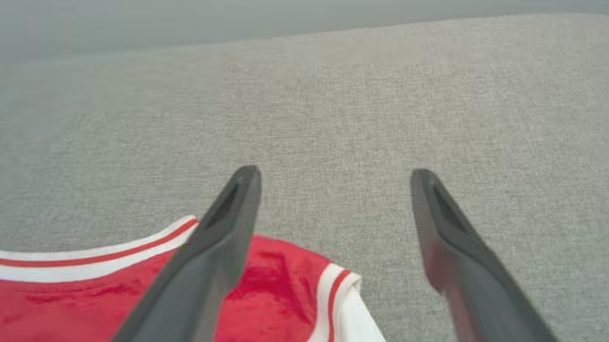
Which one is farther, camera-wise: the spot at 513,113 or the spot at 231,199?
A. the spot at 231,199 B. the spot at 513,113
B
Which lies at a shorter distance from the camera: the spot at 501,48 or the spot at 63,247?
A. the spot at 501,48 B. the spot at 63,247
B
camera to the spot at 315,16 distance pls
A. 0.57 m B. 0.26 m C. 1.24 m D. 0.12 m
A
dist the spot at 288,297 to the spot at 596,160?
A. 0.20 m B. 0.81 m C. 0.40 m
A
